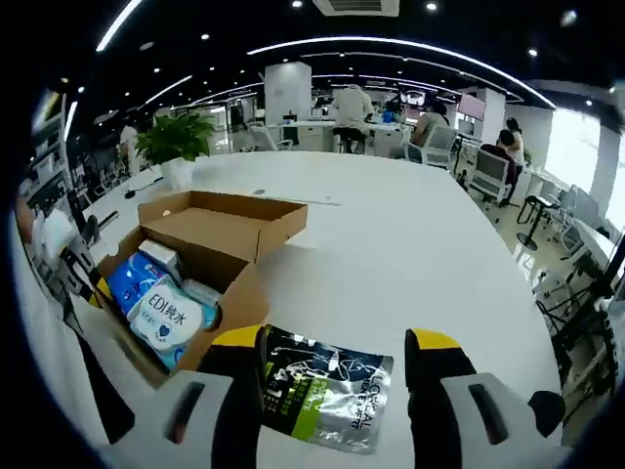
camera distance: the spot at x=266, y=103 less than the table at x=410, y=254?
nope
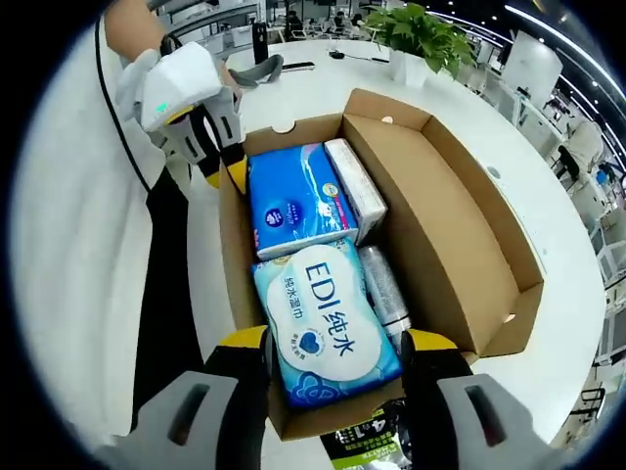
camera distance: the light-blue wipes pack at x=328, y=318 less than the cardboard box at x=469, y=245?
yep
